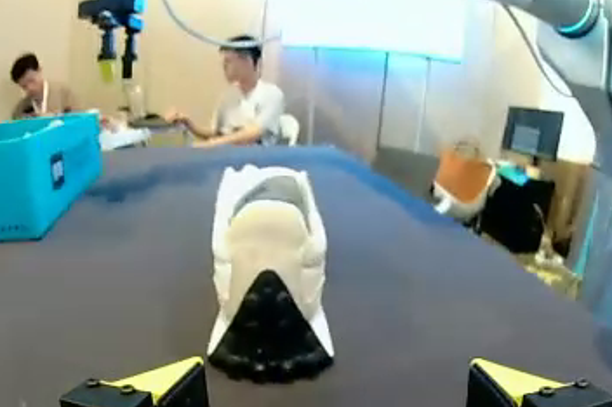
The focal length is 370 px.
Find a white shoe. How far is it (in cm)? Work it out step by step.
Position in the image: (270, 331)
Edges: (214, 270), (324, 275)
Apparent span = sqrt((324 - 214)^2 + (275 - 270)^2) = 110 px
Actual span: about 7.4 cm
Distance = focal length * actual span / apparent span = 370 * 7.4 / 110 = 24.9 cm
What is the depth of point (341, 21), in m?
1.843
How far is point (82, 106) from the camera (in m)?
2.025
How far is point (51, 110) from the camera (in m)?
1.841
